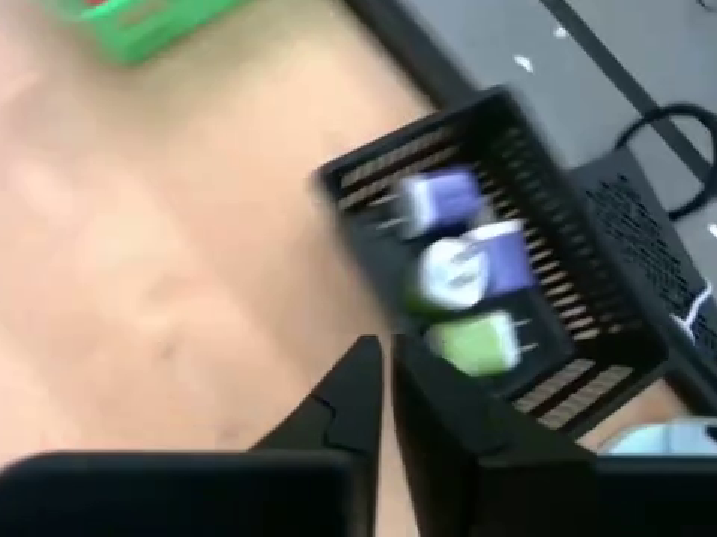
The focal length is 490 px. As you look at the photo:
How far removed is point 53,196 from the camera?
0.761ft

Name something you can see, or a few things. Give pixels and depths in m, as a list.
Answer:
- black tray [578,306]: 0.259 m

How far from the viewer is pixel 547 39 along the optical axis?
1.369 metres

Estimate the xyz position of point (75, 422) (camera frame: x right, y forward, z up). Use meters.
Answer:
(-0.128, 0.212, -0.070)

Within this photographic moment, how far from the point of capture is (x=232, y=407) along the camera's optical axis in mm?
228

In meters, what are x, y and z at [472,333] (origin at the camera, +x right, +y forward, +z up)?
(0.053, 0.228, -0.030)

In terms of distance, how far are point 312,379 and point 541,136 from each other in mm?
161

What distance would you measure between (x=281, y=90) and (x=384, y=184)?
87 mm

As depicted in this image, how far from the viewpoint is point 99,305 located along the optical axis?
0.740ft

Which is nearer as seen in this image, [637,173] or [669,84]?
[637,173]

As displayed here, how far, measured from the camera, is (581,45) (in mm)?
1391

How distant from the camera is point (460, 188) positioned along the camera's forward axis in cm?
24.6

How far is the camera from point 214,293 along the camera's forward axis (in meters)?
0.239

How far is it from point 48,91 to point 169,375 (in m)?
0.159

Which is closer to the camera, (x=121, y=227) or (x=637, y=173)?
(x=121, y=227)

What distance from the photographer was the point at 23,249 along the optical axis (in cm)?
22.3

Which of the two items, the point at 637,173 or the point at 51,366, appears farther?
the point at 637,173

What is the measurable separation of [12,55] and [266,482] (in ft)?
0.974
